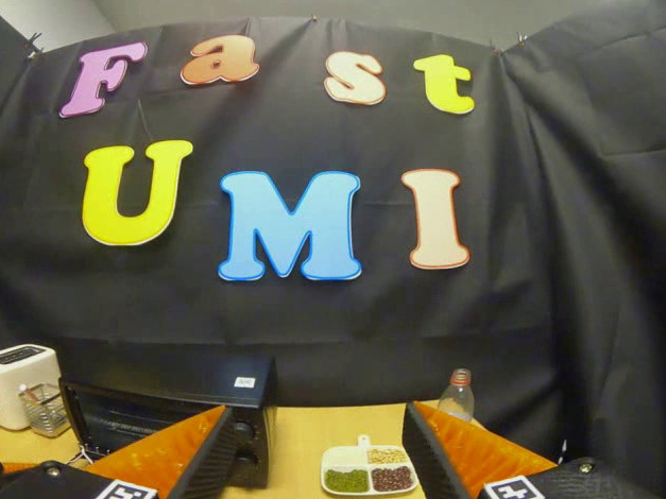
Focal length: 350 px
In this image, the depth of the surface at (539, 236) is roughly 86.6 cm.
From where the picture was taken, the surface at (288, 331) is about 75.6 cm away.
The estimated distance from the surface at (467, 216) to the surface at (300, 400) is 67.6 cm.
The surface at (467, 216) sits 85.3 cm from the camera.
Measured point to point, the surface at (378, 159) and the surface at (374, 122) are 12.7 cm apart.
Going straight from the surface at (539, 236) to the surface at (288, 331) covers 75.5 cm.
